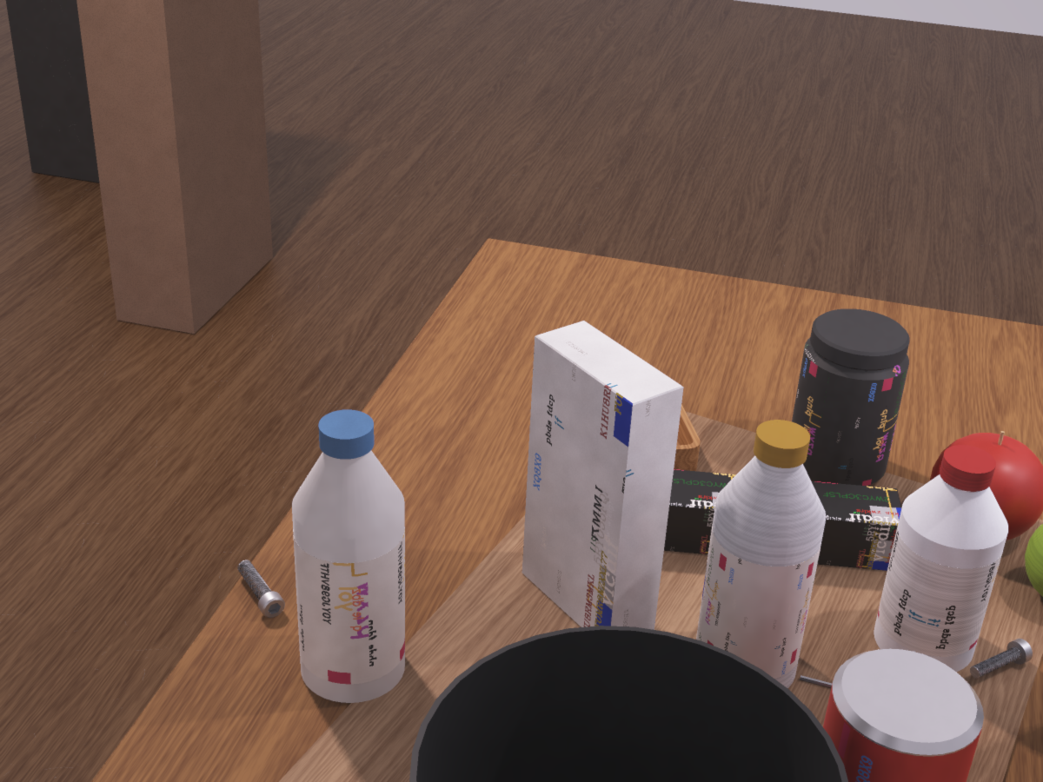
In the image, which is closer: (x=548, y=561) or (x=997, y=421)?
(x=548, y=561)

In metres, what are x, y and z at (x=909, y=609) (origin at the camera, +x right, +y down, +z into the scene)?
(0.238, 0.134, 0.843)

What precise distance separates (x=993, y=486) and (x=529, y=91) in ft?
10.98

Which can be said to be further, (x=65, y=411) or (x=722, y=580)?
(x=65, y=411)

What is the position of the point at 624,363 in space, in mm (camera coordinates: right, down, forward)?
(60, -16, 806)

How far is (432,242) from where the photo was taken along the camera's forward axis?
3193mm

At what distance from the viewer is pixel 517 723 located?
722 millimetres

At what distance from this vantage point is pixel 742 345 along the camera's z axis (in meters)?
1.22

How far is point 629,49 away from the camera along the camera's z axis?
4528 millimetres

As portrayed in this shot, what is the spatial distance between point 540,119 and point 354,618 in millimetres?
3273

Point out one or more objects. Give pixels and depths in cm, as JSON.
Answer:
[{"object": "jar", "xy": [851, 394], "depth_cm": 97.8}]

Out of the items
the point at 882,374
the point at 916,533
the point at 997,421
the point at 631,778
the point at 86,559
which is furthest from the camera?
the point at 86,559

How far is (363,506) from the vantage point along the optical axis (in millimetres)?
754

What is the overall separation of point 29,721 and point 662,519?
131.8 centimetres

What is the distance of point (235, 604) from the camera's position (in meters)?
0.89

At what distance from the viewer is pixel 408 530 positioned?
96.5 cm

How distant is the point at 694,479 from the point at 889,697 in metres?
0.30

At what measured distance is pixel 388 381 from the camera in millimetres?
1137
